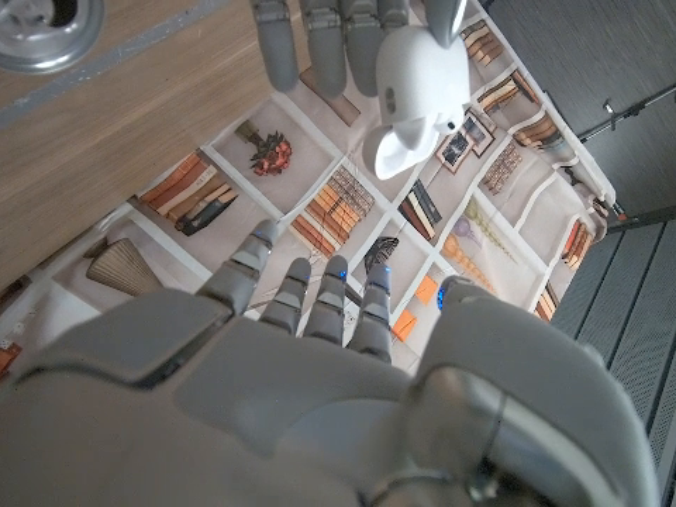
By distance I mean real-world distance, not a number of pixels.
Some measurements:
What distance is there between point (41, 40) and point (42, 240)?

17.1 inches

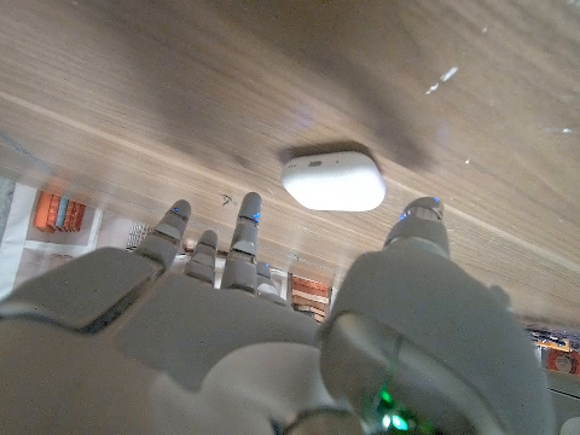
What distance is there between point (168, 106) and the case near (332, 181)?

4.2 inches

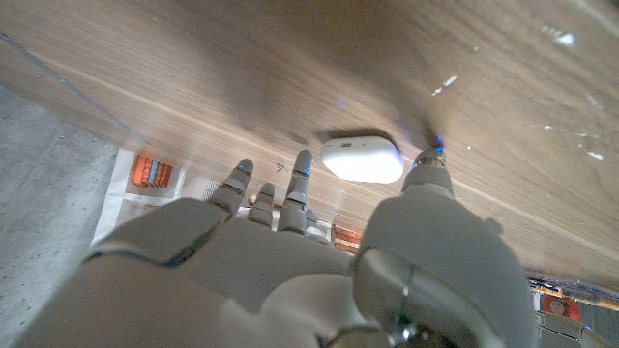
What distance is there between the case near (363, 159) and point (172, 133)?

11.5 inches

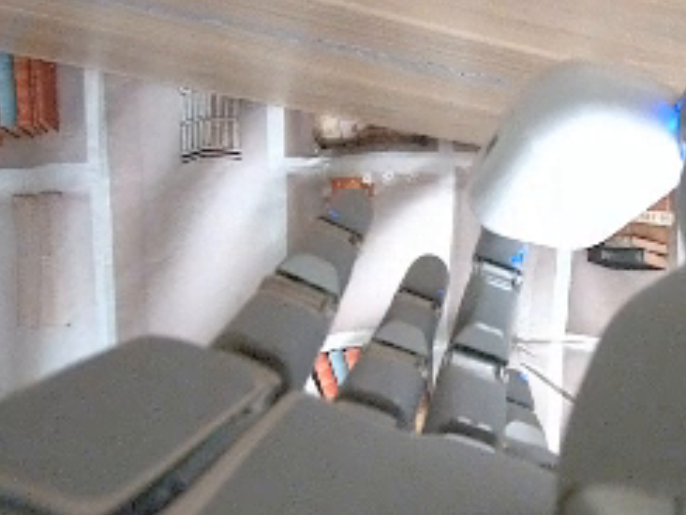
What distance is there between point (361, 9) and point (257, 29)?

4.3 inches

